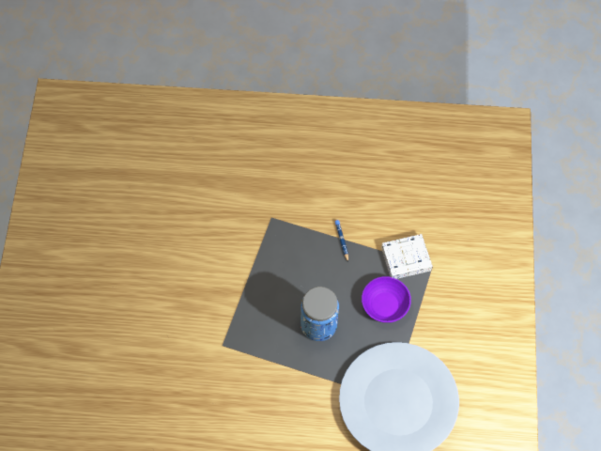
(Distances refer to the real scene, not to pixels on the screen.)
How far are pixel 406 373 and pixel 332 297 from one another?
23.7 cm

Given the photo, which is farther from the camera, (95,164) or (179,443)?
(95,164)

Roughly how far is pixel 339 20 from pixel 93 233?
1.32 m

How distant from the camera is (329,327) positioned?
2.33 m

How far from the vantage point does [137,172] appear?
101.39 inches

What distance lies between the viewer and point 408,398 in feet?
7.68

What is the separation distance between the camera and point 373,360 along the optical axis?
2365 millimetres

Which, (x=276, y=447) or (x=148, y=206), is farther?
(x=148, y=206)

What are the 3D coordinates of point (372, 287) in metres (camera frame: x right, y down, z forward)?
(0.157, 0.136, 2.433)

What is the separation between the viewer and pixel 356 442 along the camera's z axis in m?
2.31

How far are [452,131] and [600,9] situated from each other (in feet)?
3.79

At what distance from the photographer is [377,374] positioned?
2.36 metres

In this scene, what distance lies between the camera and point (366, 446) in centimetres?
227.6

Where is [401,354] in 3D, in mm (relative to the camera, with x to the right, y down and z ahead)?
(215, 275, 2371)

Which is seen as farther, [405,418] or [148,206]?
[148,206]

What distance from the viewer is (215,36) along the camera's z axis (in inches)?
136.28

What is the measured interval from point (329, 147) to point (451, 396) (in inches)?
25.72
